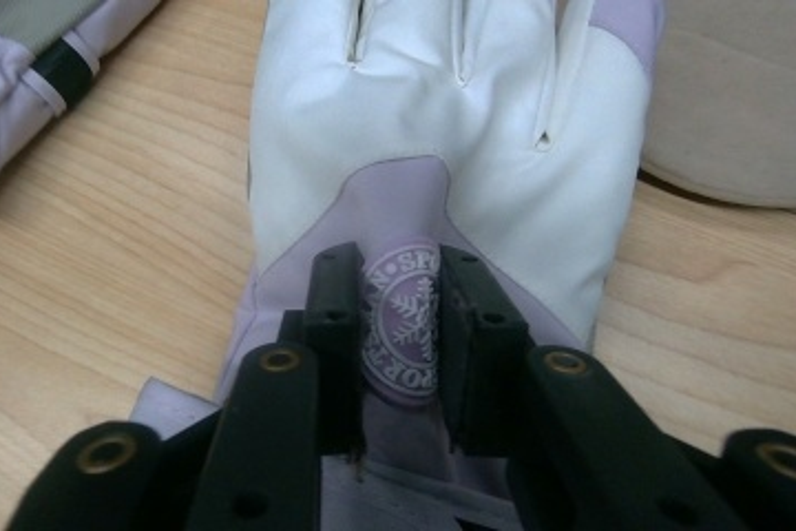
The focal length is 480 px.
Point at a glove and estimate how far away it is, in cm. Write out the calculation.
Location: (505, 107)
Edges: (250, 193), (613, 252)
Span in the image = √((613 − 250)² + (252 − 193)²) = 368 px
Real span ≈ 9.5 cm
Distance from the camera = focal length × real span ÷ span in the image = 480 × 9.5 ÷ 368 = 12.4 cm
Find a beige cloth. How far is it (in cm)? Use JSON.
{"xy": [728, 149], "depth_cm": 15.1}
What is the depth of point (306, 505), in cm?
4.5
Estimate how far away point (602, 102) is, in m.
0.127
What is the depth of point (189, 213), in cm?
16.5
